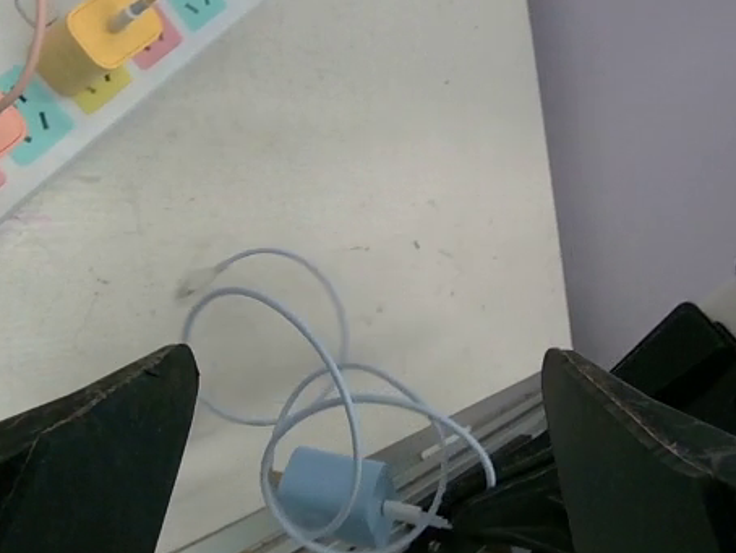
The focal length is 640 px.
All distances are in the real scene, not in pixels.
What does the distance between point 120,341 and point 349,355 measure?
17.5 centimetres

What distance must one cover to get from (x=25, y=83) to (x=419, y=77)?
0.369 metres

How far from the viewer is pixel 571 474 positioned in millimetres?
125

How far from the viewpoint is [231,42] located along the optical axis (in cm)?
41.6

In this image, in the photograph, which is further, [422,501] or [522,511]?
[422,501]

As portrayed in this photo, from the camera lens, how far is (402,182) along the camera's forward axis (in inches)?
21.03

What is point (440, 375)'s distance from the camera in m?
0.552

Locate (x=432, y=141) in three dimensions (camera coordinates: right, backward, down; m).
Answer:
(0.058, -0.571, -0.120)

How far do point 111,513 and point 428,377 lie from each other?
0.444 meters

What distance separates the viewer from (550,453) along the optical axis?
0.745 ft

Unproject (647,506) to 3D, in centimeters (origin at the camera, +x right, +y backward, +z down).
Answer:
(4.0, -8.7, 3.3)

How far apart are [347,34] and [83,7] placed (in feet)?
0.856

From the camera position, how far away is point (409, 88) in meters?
0.553

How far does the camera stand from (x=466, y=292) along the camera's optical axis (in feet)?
1.936

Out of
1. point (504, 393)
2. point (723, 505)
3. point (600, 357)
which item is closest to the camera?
point (723, 505)

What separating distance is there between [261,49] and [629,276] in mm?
506

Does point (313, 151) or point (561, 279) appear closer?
point (313, 151)

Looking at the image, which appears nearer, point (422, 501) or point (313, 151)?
point (313, 151)

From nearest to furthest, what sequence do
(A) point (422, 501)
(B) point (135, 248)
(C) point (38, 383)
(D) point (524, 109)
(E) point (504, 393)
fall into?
(C) point (38, 383) < (B) point (135, 248) < (A) point (422, 501) < (E) point (504, 393) < (D) point (524, 109)

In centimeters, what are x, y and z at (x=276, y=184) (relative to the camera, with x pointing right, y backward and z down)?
(-6.1, -43.4, -6.2)

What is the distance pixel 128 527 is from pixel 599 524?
8.4 centimetres

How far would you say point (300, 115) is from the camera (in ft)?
1.495

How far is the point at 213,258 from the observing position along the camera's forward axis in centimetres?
39.2
